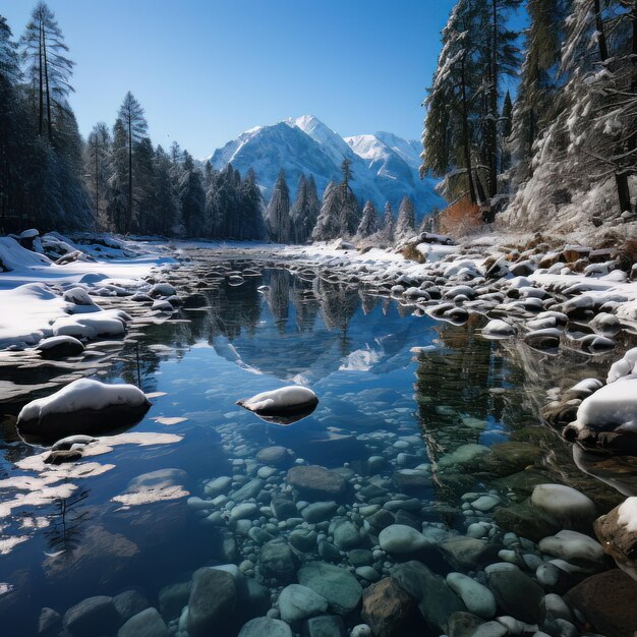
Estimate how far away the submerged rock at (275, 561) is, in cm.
230.1
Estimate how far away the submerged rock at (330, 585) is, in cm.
214.6
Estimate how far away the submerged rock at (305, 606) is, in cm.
203.1
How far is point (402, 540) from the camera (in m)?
2.45
